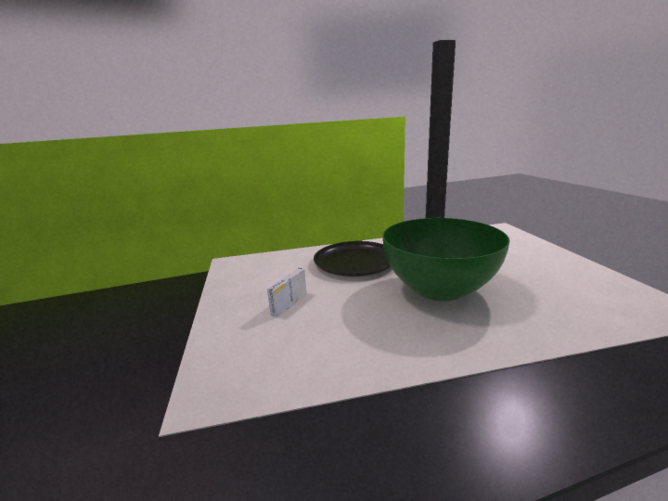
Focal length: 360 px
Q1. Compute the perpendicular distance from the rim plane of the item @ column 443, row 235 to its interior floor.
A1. about 8.0 cm

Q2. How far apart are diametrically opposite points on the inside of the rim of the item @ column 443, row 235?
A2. about 16.0 cm

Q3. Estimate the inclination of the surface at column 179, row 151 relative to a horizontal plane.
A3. about 90°

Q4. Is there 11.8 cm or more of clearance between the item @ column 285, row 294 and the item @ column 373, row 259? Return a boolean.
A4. false

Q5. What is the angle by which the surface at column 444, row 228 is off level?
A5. about 81°

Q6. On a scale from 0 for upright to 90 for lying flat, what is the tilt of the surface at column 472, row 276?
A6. about 16°

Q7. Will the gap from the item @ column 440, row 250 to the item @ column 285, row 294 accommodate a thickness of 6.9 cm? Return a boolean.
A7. true

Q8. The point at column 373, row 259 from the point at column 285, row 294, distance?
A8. about 20.5 cm

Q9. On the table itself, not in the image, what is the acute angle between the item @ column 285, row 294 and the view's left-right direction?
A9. about 61°

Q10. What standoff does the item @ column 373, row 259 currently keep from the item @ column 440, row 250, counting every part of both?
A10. about 3.2 cm

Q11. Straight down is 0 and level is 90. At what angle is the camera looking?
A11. about 68°

